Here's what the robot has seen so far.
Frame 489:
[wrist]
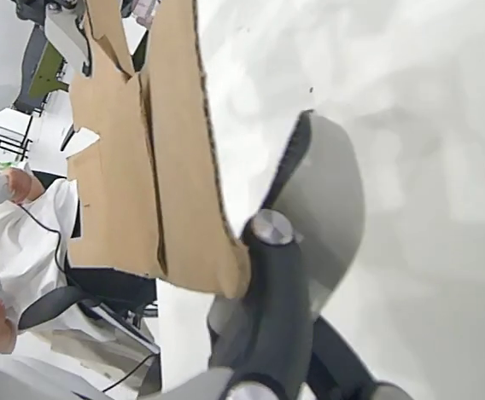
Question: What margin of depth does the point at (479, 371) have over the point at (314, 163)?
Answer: 0.102 m

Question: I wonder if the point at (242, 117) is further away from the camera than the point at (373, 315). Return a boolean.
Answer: true

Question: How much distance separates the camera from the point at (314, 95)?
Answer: 0.325 m

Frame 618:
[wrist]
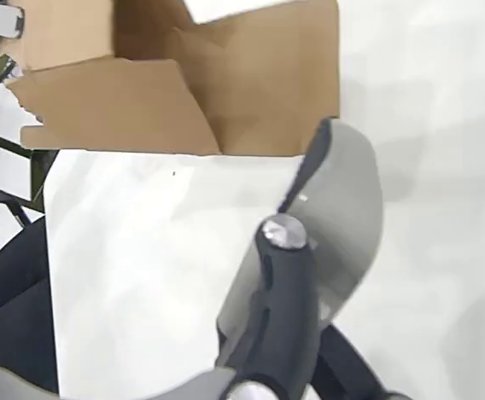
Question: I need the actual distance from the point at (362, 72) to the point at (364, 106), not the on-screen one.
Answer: 0.025 m

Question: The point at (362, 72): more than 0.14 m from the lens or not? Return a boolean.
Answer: true

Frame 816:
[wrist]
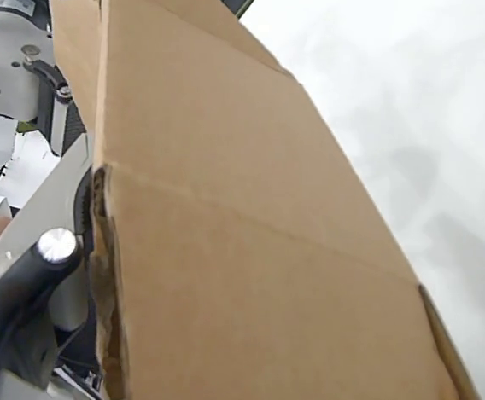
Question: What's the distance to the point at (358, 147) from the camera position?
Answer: 0.329 m

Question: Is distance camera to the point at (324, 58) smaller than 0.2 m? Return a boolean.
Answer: false

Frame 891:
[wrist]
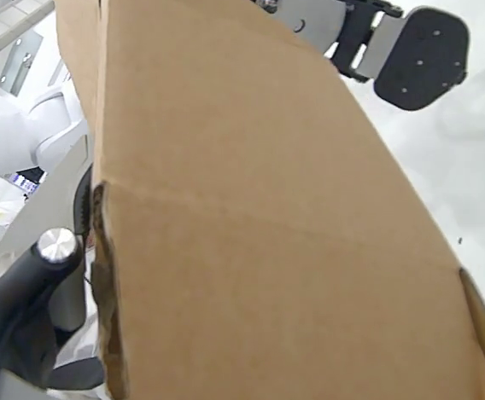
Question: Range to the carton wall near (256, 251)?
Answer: 0.072 m

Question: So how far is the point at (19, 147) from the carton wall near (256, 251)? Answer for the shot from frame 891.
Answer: 0.515 m

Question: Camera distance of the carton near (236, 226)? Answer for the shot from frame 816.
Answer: 0.076 m

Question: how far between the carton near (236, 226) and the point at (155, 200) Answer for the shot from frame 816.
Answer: 0.016 m

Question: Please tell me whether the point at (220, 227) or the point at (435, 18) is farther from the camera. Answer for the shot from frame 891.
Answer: the point at (435, 18)

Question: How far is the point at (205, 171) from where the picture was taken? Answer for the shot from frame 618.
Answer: 0.367 m

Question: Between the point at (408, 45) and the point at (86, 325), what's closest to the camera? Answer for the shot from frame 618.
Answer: the point at (408, 45)

